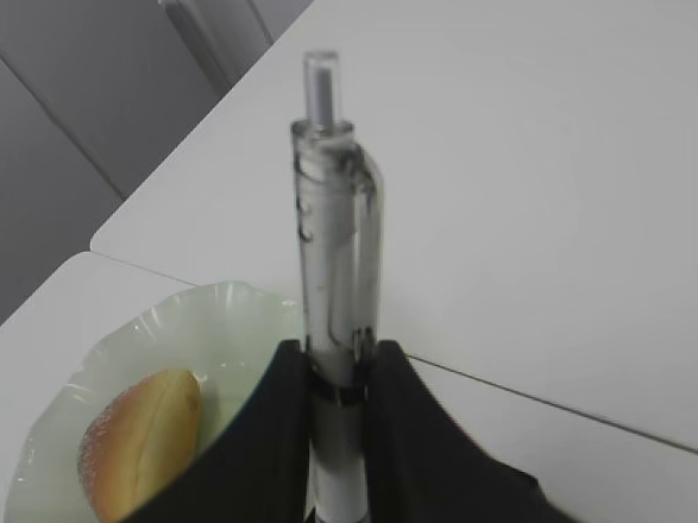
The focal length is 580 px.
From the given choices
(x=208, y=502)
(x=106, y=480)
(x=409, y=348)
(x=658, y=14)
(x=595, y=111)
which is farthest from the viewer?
(x=658, y=14)

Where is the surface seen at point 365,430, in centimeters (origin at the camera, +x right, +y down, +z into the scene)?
(0.3, 3.3, 11.5)

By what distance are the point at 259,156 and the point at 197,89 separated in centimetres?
75.2

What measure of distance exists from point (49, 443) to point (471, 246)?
0.325 metres

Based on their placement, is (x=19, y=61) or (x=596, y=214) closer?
(x=596, y=214)

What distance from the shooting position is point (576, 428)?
1.032ft

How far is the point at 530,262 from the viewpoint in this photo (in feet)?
1.303

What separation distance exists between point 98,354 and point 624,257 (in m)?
0.373

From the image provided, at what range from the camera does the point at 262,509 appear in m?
0.066

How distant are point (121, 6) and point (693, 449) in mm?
1196

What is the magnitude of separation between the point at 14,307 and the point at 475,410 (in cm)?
96.7

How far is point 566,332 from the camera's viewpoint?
35.2 cm

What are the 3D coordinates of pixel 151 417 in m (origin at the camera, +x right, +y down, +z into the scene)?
(-0.123, 0.097, 0.370)

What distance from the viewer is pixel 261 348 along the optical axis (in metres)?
0.421

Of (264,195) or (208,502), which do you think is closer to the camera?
(208,502)

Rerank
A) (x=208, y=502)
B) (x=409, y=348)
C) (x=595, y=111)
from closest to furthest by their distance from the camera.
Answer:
(x=208, y=502) < (x=409, y=348) < (x=595, y=111)

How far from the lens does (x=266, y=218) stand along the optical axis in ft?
1.852

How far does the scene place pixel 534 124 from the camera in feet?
1.608

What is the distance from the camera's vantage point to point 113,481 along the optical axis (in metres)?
0.341

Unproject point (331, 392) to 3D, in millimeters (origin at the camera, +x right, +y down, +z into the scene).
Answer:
(-3, 25, 112)

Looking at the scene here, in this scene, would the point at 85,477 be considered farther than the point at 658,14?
No

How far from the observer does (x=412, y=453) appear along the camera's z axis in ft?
0.259

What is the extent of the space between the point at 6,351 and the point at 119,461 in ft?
1.103
